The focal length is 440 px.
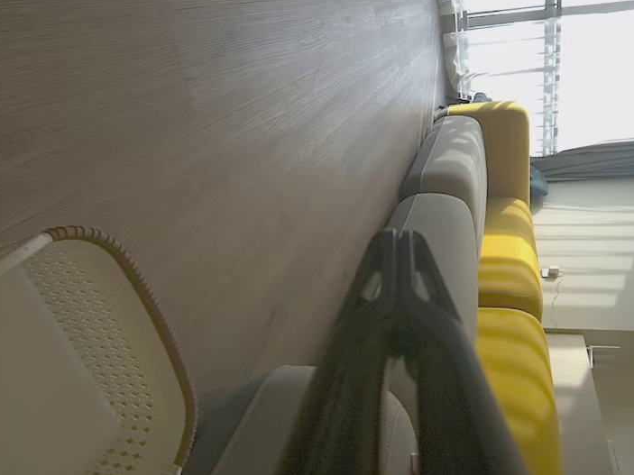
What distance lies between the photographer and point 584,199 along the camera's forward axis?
341.8 cm

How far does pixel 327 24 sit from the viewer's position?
4.173ft

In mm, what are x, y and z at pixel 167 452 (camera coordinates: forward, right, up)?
(527, -155, -226)

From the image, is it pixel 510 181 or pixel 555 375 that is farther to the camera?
pixel 510 181

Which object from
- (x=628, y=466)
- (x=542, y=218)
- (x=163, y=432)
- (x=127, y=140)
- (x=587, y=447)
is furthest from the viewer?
(x=542, y=218)

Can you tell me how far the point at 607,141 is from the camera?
3544 mm

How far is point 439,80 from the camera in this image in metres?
3.322

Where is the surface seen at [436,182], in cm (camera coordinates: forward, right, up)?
(195.0, 53.4, 24.8)

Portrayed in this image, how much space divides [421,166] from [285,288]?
1.268 metres

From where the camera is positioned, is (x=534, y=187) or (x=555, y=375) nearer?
(x=555, y=375)

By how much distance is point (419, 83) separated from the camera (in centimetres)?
256.4

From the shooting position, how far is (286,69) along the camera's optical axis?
1047 mm

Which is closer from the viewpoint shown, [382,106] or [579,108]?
[382,106]

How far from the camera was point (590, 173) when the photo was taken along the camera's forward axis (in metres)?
3.679

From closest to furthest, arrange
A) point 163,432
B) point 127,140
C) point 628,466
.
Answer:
point 163,432 < point 127,140 < point 628,466

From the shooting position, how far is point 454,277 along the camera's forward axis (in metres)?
1.383

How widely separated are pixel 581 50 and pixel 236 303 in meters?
3.796

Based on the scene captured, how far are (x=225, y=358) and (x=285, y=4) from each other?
2.597 feet

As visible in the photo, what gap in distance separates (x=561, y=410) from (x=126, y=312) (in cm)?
200.0

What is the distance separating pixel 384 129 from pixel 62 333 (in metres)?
1.559

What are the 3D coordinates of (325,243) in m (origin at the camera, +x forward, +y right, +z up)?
(1.268, 0.023, -0.017)

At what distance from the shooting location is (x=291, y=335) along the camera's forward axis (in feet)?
3.569

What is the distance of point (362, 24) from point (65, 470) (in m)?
1.534
